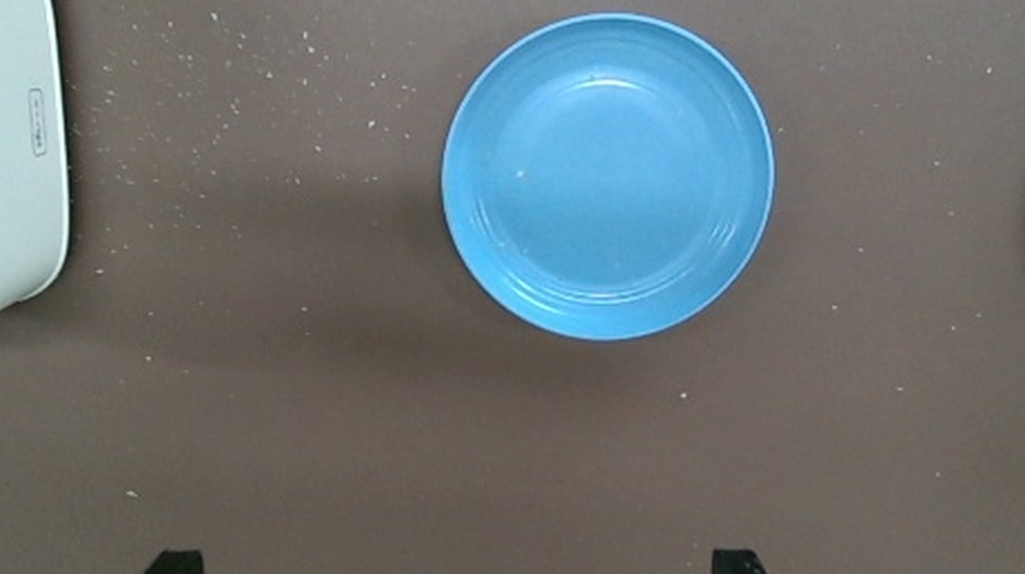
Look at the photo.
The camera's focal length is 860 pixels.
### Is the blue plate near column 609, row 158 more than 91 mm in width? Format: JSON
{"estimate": true}

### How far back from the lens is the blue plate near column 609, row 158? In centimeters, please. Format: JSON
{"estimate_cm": 52.8}

